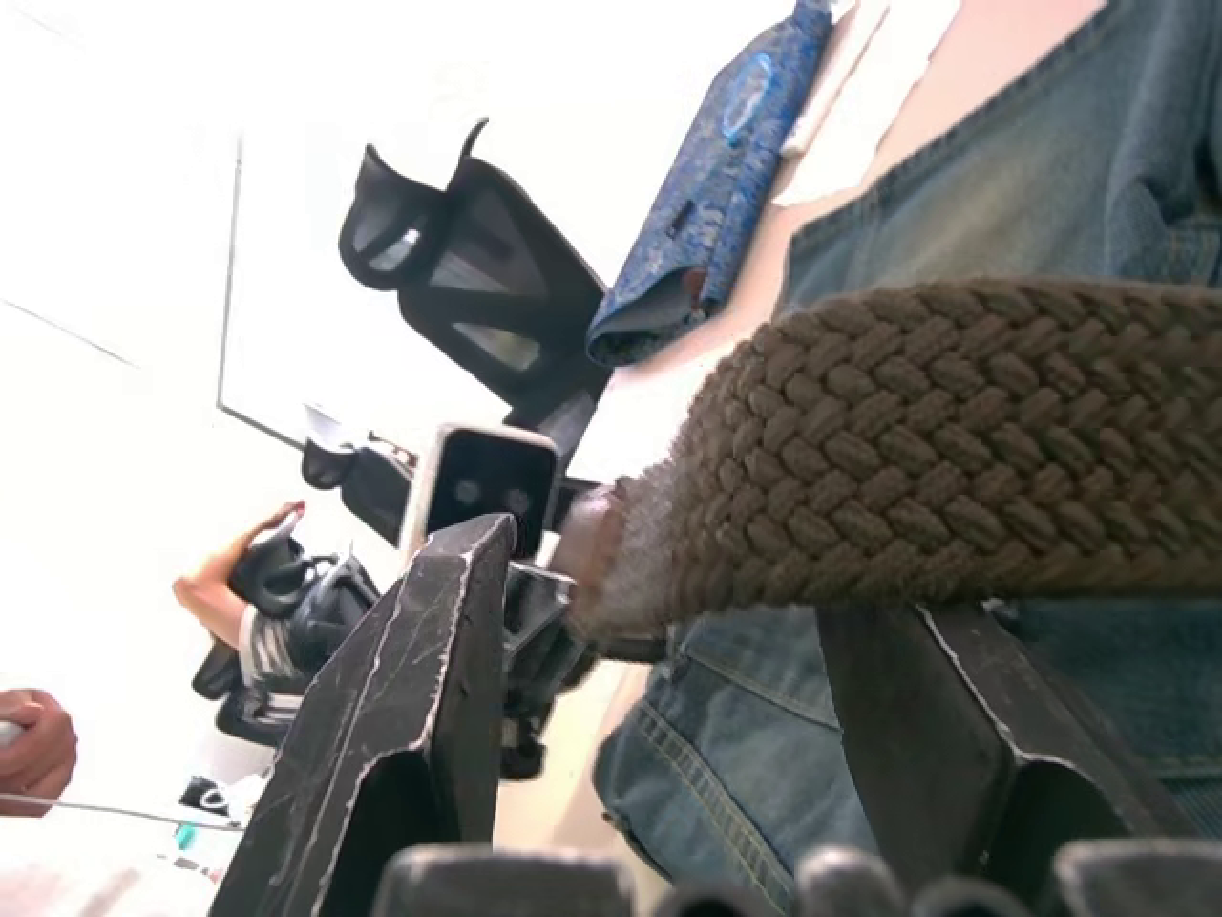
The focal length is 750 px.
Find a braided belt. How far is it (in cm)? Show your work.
Location: (953, 440)
Opposite edges: (885, 289), (907, 600)
Size in pixels = √((907 − 885)² + (600 − 289)²) = 312 px
Physical size ≈ 3.1 cm
Distance from the camera = focal length × physical size ÷ size in pixels = 750 × 3.1 ÷ 312 = 7.5 cm
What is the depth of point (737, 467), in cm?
7.7
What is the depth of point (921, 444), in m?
0.071
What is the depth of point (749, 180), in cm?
60.2
